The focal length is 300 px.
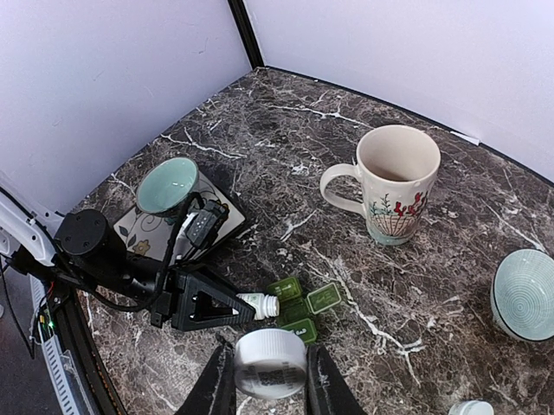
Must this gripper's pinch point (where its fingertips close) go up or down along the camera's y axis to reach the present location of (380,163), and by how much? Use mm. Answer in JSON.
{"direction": "up", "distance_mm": 105}

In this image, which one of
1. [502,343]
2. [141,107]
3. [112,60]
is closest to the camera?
[502,343]

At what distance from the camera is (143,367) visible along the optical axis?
1.170 ft

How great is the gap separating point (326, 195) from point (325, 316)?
148mm

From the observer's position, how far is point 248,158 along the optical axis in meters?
0.56

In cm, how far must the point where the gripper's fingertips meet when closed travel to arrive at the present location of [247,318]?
21.7

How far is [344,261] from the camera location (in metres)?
0.38

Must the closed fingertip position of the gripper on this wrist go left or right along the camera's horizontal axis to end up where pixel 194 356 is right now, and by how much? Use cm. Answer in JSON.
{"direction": "left", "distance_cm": 9.9}

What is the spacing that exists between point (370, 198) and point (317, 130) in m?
0.28

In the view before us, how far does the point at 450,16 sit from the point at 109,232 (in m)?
0.56

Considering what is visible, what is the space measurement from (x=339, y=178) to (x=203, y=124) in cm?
37.3

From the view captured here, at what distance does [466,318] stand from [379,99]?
0.48 metres

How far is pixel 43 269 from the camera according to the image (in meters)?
0.46

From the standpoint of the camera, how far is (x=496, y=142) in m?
0.42

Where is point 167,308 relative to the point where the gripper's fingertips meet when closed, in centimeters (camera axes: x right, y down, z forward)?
(-10.3, 5.0, 18.5)

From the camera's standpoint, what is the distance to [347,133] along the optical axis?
1.740 feet

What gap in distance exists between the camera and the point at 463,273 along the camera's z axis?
0.32 meters

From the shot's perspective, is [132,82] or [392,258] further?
[132,82]

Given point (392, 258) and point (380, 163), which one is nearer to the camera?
point (380, 163)

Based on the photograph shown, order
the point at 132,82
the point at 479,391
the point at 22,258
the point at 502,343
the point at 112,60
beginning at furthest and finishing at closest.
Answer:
the point at 132,82
the point at 112,60
the point at 22,258
the point at 502,343
the point at 479,391

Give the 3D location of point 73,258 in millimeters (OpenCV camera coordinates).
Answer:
(-200, 52, 255)

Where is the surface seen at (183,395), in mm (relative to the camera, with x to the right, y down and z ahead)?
(-110, 243, 321)

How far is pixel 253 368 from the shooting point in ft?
0.27

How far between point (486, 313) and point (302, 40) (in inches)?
26.68

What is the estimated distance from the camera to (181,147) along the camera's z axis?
2.129 feet

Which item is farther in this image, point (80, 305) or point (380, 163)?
point (80, 305)

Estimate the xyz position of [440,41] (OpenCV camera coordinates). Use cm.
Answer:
(28.9, -28.2, 38.9)
